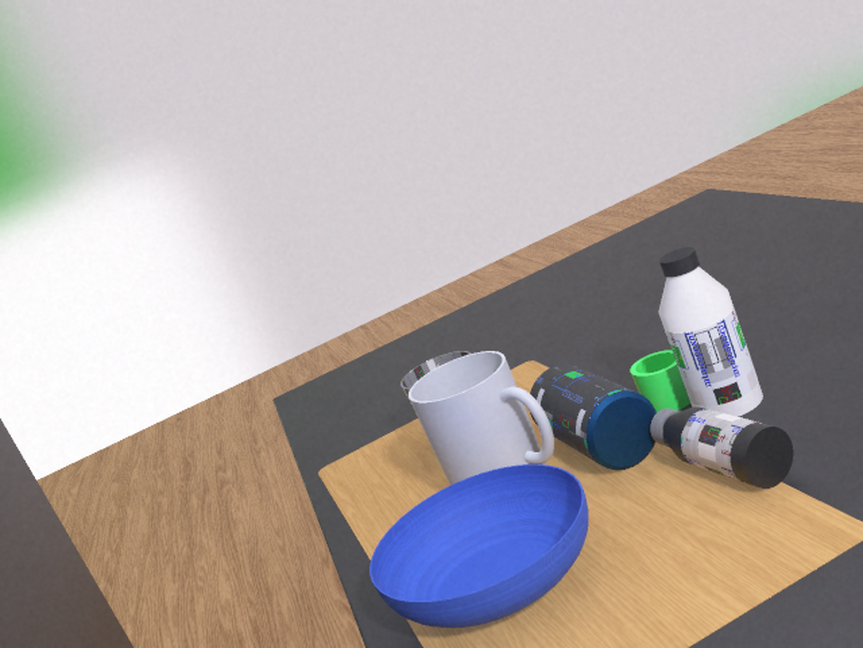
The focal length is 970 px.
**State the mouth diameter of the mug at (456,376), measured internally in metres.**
0.085 metres

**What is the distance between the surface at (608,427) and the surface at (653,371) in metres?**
0.134 metres

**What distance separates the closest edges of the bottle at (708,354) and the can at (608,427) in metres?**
0.042 metres

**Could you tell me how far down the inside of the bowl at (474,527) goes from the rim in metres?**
0.045 metres

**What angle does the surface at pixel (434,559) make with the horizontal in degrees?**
36 deg

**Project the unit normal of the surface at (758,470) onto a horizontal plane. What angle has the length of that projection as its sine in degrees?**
90 deg

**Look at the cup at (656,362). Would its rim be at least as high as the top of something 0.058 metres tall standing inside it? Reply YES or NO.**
NO

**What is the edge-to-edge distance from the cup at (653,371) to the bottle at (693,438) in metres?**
0.060 metres

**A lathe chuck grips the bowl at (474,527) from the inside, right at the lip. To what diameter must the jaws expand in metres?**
0.163 metres

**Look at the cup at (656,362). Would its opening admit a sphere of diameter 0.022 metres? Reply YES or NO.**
YES

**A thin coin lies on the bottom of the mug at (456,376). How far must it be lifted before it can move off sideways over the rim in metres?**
0.104 metres

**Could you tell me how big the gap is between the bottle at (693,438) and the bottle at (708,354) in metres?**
0.032 metres

